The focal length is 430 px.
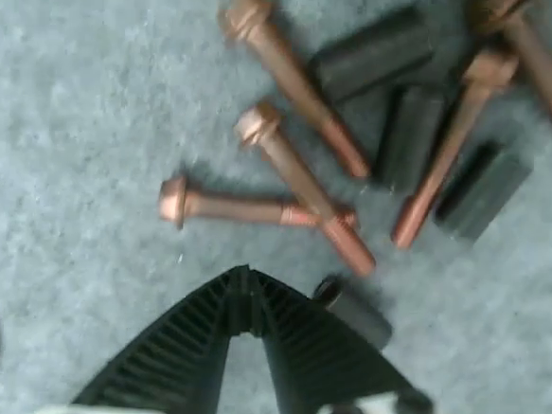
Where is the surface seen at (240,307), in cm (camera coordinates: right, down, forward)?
(-1.0, 2.7, 11.7)

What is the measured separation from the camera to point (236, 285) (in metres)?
0.120

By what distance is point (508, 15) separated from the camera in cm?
12.8

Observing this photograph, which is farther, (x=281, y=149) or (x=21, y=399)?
(x=21, y=399)

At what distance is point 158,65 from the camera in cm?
14.7

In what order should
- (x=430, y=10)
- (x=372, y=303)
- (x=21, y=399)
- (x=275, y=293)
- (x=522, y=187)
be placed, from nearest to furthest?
(x=275, y=293)
(x=430, y=10)
(x=522, y=187)
(x=372, y=303)
(x=21, y=399)

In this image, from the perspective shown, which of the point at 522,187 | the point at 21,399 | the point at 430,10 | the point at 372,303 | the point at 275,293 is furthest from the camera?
the point at 21,399

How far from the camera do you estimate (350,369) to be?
0.089 m

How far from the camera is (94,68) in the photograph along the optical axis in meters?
0.147

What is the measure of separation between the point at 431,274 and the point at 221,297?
0.108 m

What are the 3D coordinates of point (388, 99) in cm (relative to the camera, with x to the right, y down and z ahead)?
(4.0, -3.8, 15.3)

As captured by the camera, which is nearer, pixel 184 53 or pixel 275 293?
pixel 275 293

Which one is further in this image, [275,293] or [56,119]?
[56,119]

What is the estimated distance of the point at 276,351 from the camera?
9.9 centimetres

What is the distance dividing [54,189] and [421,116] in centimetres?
13.8

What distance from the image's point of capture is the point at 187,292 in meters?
0.188

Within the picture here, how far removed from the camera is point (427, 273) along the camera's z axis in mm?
186

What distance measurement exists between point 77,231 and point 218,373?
0.103 meters

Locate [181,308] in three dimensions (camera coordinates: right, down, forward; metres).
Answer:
(-0.024, 0.026, 0.110)

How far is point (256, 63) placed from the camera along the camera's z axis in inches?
5.80

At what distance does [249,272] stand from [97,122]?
8.0 centimetres

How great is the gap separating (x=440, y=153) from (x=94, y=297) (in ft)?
0.507
